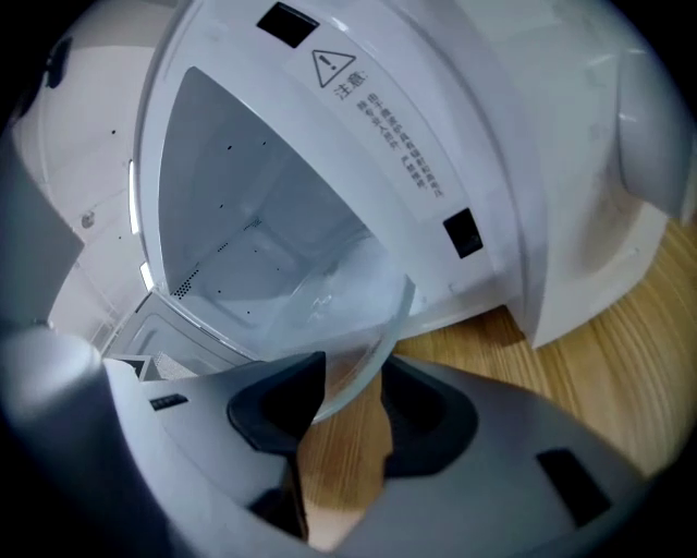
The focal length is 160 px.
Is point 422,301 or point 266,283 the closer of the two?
point 422,301

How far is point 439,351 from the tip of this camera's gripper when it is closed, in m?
0.075

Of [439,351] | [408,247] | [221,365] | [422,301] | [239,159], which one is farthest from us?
[221,365]

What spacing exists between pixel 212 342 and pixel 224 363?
3.7 cm

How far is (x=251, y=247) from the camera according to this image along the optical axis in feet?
1.049

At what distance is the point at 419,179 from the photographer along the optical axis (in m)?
0.049

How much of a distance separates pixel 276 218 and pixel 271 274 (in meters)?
0.123

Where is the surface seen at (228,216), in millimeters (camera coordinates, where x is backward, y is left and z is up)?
(-232, 212, 97)

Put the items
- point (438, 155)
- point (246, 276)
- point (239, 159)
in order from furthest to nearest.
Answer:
1. point (246, 276)
2. point (239, 159)
3. point (438, 155)

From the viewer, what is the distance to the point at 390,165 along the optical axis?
0.158 feet

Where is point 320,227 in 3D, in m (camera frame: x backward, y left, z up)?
(-0.343, 0.070, 0.100)

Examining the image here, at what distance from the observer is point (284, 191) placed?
0.940ft

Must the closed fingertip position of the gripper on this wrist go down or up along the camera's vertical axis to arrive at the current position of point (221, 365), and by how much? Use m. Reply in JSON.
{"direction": "down", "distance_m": 0.088}

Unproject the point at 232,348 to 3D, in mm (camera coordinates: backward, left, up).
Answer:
(-212, 190, -117)

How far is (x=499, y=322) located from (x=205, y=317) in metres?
0.350

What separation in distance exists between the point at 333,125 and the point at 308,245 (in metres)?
0.354

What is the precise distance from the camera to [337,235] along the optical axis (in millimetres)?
351

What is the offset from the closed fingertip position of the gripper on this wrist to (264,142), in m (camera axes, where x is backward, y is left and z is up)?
(-0.055, 0.106, 0.220)

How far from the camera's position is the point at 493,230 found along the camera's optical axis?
0.055m

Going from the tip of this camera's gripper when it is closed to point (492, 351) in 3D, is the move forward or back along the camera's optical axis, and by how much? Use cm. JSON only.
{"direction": "back", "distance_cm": 2.1}

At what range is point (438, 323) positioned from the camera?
0.337 feet

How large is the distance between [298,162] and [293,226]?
5.45 inches

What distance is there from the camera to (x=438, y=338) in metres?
0.121

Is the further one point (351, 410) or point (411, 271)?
point (351, 410)

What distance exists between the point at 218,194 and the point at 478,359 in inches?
12.88

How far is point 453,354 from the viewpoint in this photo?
0.104 meters

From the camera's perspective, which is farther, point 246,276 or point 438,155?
point 246,276
